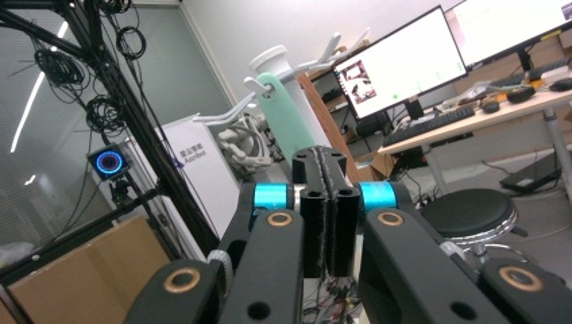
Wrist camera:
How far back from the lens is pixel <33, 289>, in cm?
156.5 cm
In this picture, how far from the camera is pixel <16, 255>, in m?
1.862 m
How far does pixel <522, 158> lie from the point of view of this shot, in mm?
2011 mm
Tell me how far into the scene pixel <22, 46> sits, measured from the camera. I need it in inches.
96.5 in
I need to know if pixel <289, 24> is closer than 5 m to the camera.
Yes
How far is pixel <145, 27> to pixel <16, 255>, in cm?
250.1 cm
